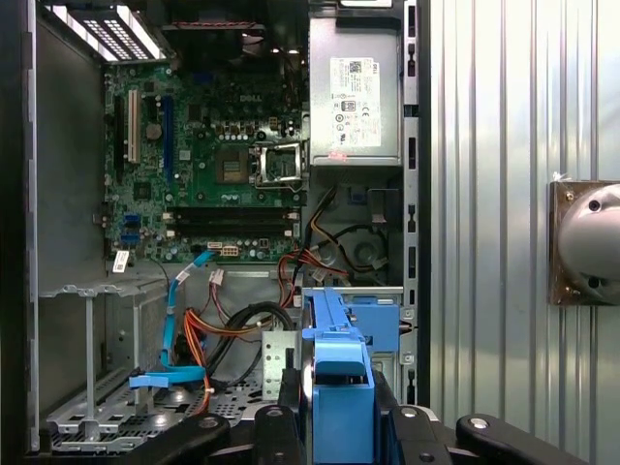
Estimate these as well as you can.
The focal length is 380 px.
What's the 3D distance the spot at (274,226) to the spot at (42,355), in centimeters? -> 26.5
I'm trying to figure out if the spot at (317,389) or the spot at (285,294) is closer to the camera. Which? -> spot at (317,389)
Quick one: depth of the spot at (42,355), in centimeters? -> 34.9
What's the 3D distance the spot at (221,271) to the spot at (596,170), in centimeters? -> 49.9
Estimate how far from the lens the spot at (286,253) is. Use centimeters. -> 47.2
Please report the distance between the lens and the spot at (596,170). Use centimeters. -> 49.2
